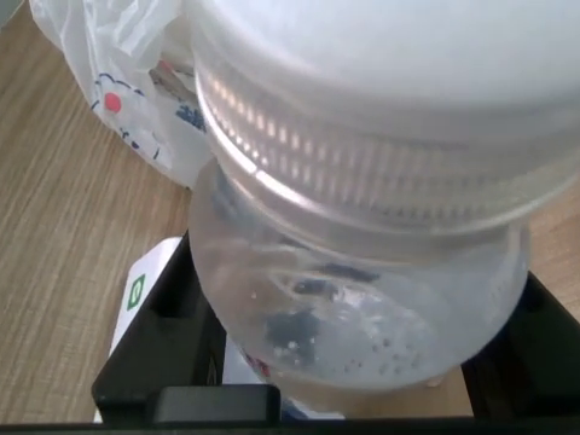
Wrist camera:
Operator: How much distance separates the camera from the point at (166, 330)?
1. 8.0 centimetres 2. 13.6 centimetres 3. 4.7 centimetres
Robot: 1
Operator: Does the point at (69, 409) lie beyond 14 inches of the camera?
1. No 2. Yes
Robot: 1
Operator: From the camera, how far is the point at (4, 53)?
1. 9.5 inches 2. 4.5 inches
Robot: 1
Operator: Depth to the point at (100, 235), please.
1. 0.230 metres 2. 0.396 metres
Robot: 1
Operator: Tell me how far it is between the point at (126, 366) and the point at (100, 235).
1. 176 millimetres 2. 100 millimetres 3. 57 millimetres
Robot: 1
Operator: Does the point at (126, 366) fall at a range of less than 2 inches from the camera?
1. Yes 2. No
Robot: 2
